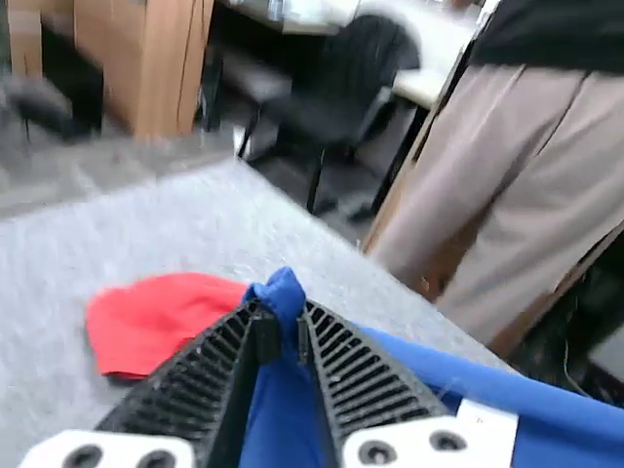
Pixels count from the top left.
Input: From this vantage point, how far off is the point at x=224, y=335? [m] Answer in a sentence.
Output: The point at x=224, y=335 sits 0.111 meters from the camera.
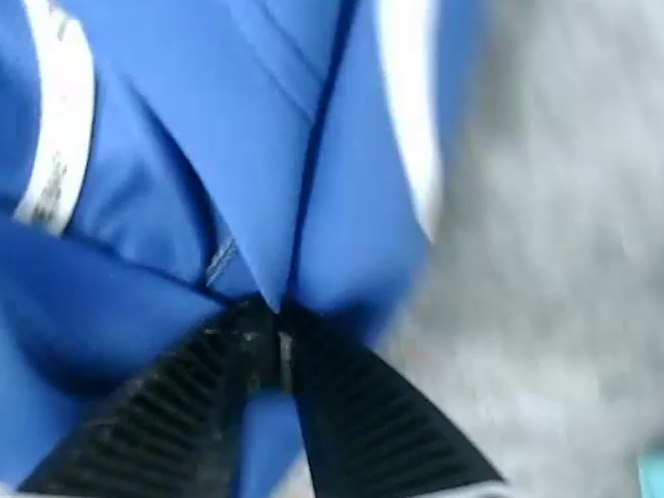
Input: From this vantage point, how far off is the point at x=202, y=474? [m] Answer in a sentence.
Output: The point at x=202, y=474 sits 0.089 meters from the camera.
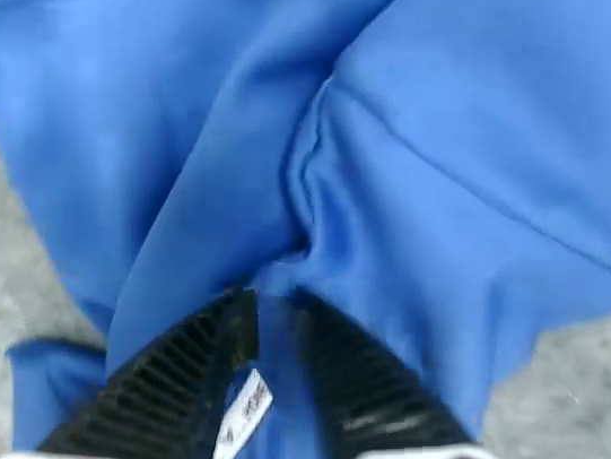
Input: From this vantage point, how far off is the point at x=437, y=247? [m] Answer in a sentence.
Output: The point at x=437, y=247 sits 0.136 meters from the camera.
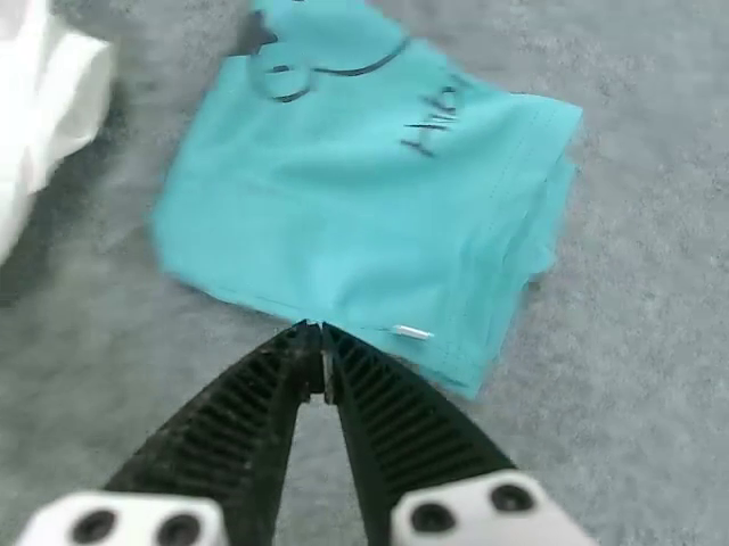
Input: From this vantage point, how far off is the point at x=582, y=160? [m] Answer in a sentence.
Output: The point at x=582, y=160 sits 0.291 meters from the camera.
